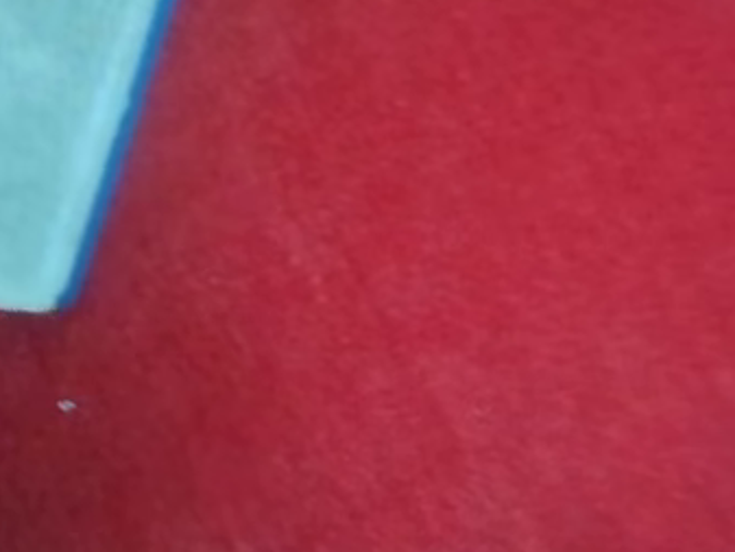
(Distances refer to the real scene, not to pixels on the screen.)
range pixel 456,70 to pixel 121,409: 4.8 in
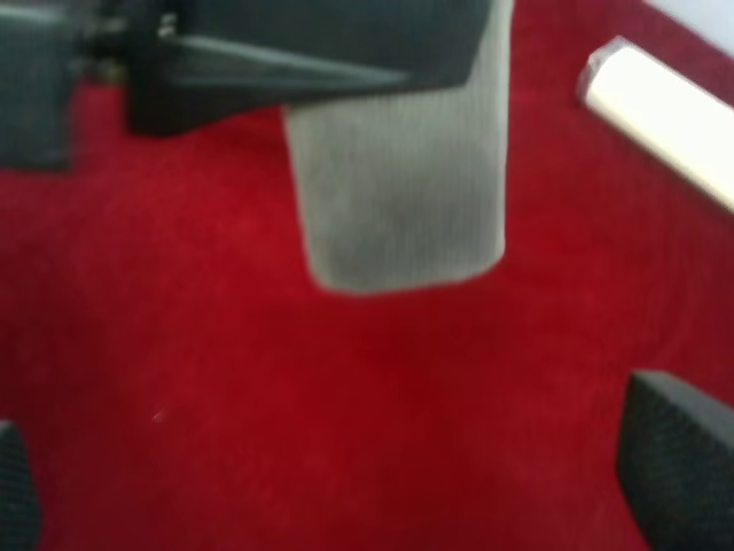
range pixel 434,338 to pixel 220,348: 5.3 in
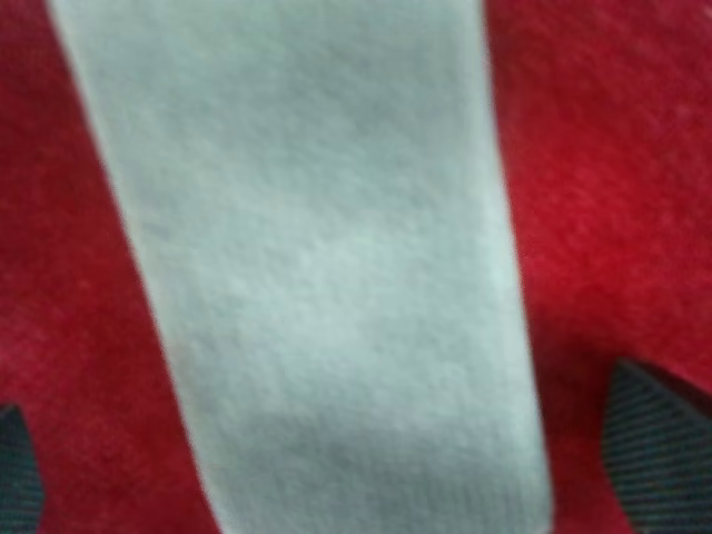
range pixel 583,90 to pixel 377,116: 1.6 in
